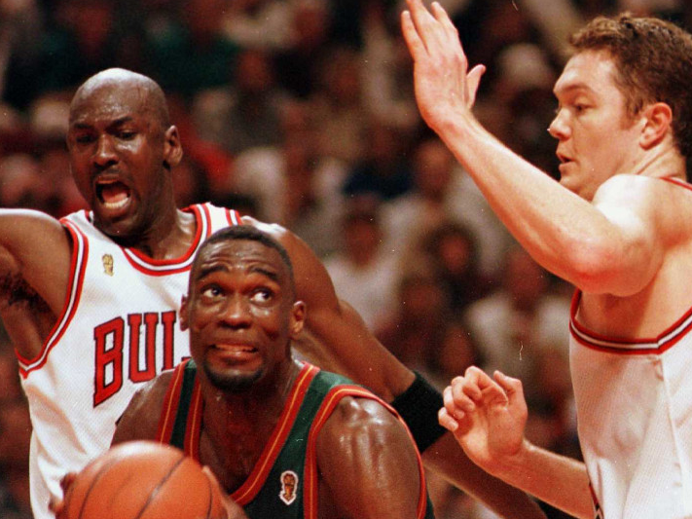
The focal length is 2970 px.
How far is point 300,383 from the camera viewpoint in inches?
266

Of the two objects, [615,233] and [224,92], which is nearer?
[615,233]

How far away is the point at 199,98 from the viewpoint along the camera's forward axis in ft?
60.3

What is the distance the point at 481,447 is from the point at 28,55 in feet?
38.8

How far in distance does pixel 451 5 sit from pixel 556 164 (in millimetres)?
2359

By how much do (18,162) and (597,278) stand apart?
1136 centimetres

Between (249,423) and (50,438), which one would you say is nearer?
(249,423)

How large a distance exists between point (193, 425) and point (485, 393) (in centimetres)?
68

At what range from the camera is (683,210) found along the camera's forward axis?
6118 mm

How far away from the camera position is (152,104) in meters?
8.25

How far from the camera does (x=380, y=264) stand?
16.0 meters

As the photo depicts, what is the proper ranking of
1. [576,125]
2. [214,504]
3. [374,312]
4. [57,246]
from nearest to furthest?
[214,504]
[576,125]
[57,246]
[374,312]

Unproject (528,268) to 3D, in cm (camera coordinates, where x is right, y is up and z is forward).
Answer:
(94, -5, 1540)

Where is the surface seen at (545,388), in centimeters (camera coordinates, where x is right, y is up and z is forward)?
(97, -63, 1444)

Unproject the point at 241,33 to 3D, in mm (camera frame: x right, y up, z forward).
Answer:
(-665, 1441, 18941)

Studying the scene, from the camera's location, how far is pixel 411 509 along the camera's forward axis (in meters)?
6.32

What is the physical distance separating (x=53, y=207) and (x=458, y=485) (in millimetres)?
7713

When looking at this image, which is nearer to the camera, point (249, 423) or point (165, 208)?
point (249, 423)

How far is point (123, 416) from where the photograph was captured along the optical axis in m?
7.04

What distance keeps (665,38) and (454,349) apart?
8.00 metres

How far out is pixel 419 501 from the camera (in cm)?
654

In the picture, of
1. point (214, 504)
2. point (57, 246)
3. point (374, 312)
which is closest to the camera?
point (214, 504)

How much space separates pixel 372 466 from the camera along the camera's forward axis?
6343 mm
